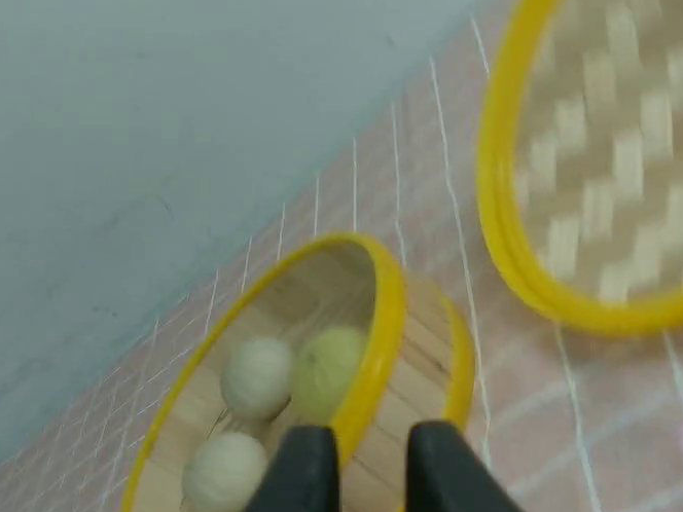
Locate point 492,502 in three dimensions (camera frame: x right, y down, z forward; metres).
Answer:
(0.015, 0.025, 0.093)

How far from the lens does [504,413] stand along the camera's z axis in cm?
45.1

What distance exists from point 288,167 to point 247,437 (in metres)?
0.351

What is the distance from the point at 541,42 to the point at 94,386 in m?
0.663

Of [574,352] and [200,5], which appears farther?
[200,5]

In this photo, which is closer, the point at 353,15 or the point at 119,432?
the point at 353,15

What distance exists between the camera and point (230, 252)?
0.897 metres

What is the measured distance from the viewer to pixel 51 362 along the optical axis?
97.6 cm

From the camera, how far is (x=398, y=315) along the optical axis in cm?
46.6

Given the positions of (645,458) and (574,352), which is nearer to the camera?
(645,458)

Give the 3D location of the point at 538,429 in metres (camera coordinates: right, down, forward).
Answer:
(0.089, 0.079, 0.426)

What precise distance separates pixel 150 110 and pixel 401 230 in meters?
0.282

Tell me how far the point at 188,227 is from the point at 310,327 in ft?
1.044

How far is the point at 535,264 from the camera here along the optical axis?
0.463 m

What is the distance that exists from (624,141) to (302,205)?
41.9 cm

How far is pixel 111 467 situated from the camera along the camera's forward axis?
31.99 inches

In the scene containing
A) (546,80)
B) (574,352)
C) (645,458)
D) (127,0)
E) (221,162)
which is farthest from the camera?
(221,162)

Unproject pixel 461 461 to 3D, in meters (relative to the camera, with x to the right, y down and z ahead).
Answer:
(0.013, 0.023, 0.103)

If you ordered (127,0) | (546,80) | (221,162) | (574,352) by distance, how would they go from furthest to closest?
(221,162) > (127,0) > (546,80) > (574,352)

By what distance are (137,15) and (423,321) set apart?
41.3 centimetres

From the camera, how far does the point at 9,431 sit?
1.029 m

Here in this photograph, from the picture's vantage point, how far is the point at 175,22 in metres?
0.764

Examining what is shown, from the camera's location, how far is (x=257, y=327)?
63.2cm
